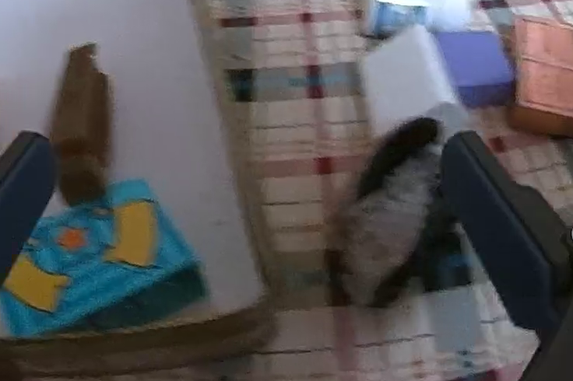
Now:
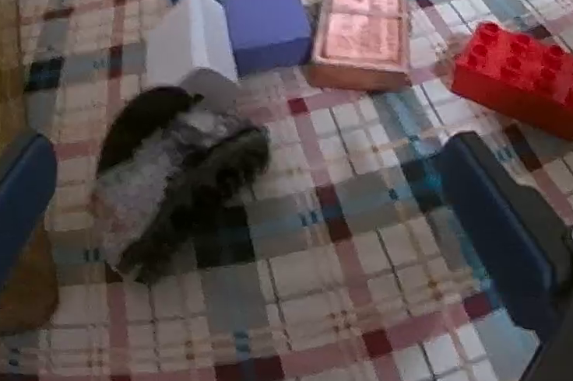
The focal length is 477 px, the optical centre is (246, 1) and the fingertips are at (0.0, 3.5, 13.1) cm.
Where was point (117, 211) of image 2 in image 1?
[380, 237]
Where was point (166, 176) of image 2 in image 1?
[425, 204]
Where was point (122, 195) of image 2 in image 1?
[385, 222]
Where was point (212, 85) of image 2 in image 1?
[448, 118]
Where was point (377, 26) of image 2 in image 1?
[566, 78]
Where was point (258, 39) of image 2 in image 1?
[470, 78]
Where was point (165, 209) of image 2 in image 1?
[423, 236]
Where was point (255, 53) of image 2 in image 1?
[467, 91]
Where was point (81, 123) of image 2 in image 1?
[287, 141]
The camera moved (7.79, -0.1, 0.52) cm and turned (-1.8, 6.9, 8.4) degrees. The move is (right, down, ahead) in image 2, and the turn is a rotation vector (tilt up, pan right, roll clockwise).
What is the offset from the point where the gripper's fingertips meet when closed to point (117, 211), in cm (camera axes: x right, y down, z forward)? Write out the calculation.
Match in image 1: (380, 237)
Lens distortion: too large to triangulate
Depth ≈ 13.9 cm
Right of the camera ≈ -4.1 cm
Down from the camera ≈ 6.7 cm
From the fingertips = (right, down, depth) - fingertips = (-4.1, 6.7, 13.9) - (0.0, 3.5, 13.1) = (-4.1, 3.2, 0.8) cm
Between the fingers? no
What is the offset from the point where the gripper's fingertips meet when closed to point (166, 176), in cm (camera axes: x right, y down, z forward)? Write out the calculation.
Match in image 1: (425, 204)
Lens distortion: too large to triangulate
Depth ≈ 14.8 cm
Right of the camera ≈ -2.6 cm
Down from the camera ≈ 5.7 cm
From the fingertips = (right, down, depth) - fingertips = (-2.6, 5.7, 14.8) - (0.0, 3.5, 13.1) = (-2.6, 2.2, 1.7) cm
Between the fingers? no
